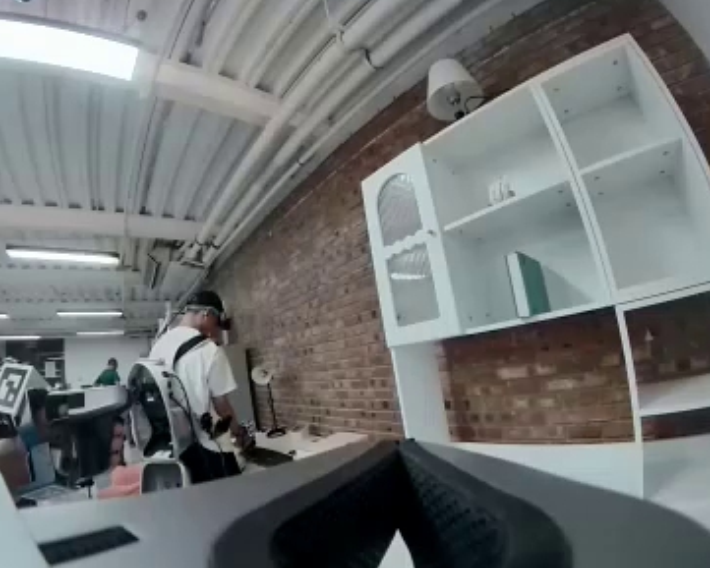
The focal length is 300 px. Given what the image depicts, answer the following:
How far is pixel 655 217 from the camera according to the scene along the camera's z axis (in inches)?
22.53

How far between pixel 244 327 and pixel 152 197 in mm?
1576

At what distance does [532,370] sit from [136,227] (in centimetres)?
355.4

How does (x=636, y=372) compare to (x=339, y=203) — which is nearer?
(x=636, y=372)

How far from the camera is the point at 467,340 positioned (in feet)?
3.596

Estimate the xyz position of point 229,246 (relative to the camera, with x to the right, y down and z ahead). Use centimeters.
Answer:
(-143.3, -42.8, 330.8)

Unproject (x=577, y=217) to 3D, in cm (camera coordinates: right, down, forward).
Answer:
(66.7, -21.5, 74.5)

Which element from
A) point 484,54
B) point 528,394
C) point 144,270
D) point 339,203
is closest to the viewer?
point 528,394

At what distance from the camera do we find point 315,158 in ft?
6.411

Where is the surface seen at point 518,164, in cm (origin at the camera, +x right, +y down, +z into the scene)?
(54.5, -42.0, 88.6)

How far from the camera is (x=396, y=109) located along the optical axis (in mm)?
1471

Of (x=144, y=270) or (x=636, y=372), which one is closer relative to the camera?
(x=636, y=372)

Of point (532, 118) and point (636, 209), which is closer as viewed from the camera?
point (636, 209)

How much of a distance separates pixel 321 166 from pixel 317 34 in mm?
820

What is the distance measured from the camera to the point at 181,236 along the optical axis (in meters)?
3.165

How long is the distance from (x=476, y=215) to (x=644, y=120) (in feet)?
2.025

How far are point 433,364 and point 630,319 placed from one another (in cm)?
71.5

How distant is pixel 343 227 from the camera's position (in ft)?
5.696

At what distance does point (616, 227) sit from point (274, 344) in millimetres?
2309

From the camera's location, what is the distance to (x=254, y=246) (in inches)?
109.58

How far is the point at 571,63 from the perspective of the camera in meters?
0.560

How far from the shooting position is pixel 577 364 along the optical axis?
2.537 feet

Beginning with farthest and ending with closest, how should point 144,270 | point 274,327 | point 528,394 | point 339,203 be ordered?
1. point 144,270
2. point 274,327
3. point 339,203
4. point 528,394
